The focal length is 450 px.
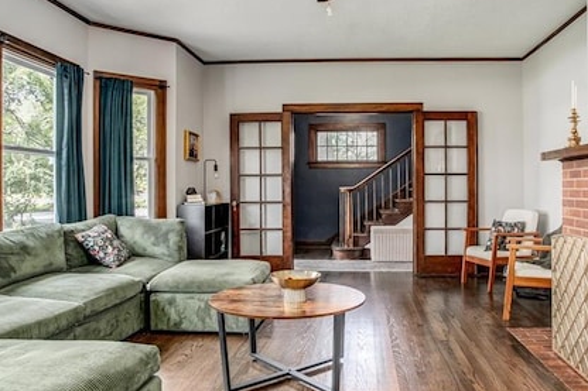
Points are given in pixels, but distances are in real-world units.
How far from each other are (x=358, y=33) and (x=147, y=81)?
225cm

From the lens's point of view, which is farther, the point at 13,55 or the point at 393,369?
the point at 13,55

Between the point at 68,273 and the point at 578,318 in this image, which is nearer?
the point at 578,318

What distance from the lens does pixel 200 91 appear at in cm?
580

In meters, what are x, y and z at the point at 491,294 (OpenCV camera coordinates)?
(1.98, 0.99, 4.35)

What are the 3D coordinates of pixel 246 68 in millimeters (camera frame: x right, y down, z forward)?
(-577, -1605, 5842)

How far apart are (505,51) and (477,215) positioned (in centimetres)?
197

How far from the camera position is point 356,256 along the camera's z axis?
7.06 m

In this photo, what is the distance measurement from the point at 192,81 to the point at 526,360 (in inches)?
180

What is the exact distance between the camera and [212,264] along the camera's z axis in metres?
3.85

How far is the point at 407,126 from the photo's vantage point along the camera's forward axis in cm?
852

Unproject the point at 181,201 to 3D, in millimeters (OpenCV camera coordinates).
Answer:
(-1230, 66, 5207)

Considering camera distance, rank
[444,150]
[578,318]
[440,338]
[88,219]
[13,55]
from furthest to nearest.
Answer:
[444,150] > [88,219] > [13,55] > [440,338] > [578,318]

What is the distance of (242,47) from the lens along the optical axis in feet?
17.2

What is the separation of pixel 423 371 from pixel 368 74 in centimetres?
391

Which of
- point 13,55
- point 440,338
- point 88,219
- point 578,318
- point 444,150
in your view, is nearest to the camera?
point 578,318

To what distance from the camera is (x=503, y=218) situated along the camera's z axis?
16.5 ft

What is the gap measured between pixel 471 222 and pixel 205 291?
136 inches

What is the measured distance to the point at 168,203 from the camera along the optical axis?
5.06m

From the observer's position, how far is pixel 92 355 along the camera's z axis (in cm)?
177

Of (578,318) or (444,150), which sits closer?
(578,318)

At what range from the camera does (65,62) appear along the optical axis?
429 centimetres

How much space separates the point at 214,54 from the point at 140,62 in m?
0.95
